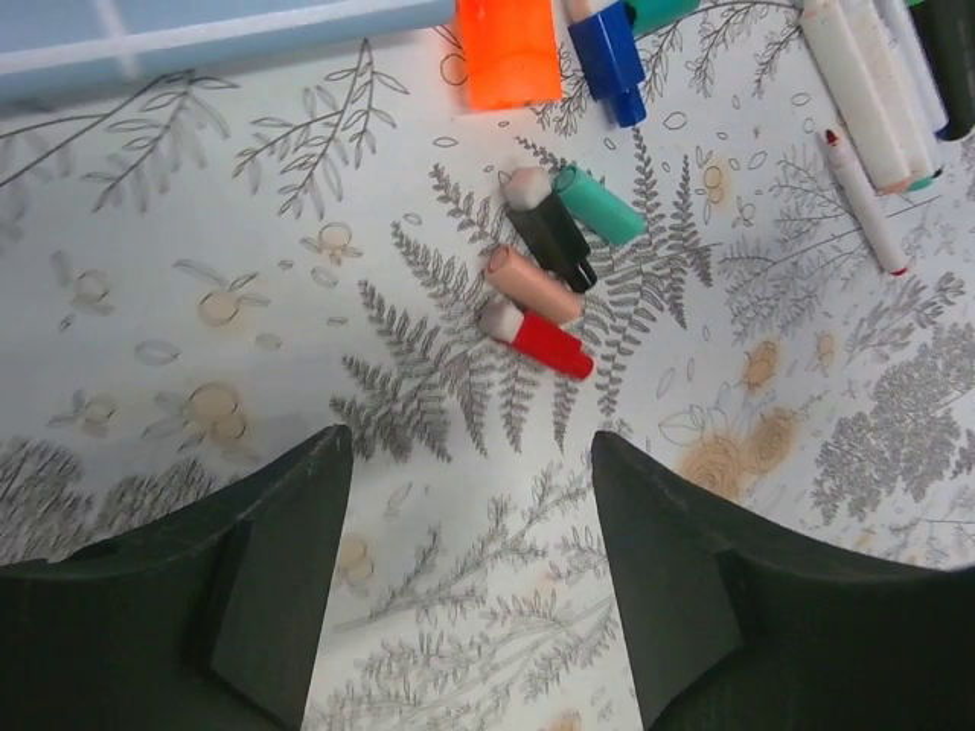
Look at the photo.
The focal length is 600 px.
**Question:** Is the white-barrelled pen at x=864, y=204 positioned to the left or right of the gripper in this frame?
**Answer:** right

**Question:** Still short of the white-barrelled pen at x=864, y=204 after the jaws advance 4 inches straight ahead? (yes/no)
**Answer:** yes

